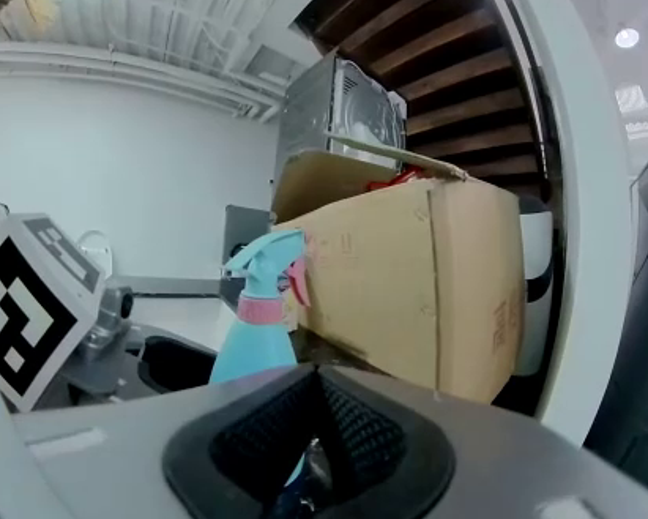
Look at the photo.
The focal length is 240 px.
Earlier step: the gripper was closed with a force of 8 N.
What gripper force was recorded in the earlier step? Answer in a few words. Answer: 8 N
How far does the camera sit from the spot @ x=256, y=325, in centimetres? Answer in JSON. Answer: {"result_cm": 15.3}
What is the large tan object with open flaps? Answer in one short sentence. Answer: It is a cardboard box.
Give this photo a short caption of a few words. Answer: Blue spray bottle beside a cardboard box
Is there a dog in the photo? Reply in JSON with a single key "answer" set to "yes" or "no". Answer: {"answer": "no"}
